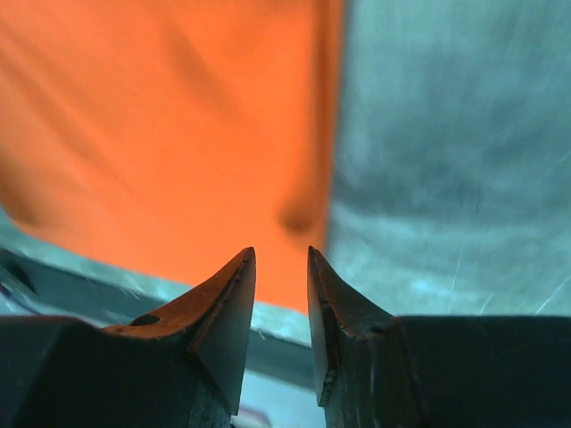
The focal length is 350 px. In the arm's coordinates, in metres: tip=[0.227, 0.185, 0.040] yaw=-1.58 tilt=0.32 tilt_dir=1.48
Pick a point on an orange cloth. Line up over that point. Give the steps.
Orange cloth: at (167, 124)
Going straight down, the gripper lands at: (297, 216)
Gap right in the picture ~ -0.058 m
Gap up in the picture ~ 0.037 m
Picture right, in the arm's axes = (cos(yaw), sin(yaw)) = (cos(-1.58), sin(-1.58)) = (-0.009, -1.000)
Picture up, in the arm's axes = (-sin(yaw), cos(yaw)) = (1.000, -0.009)
Move = gap right * picture right + gap up * picture up = -0.058 * (-0.009, -1.000) + 0.037 * (1.000, -0.009) = (0.038, 0.058) m
New position = tip + move = (0.227, 0.185) + (0.038, 0.058) = (0.265, 0.243) m
Distance to move = sqrt(0.038**2 + 0.058**2) = 0.069 m
Lined up before the move (within 0.02 m)? 0.069 >= 0.02, so no
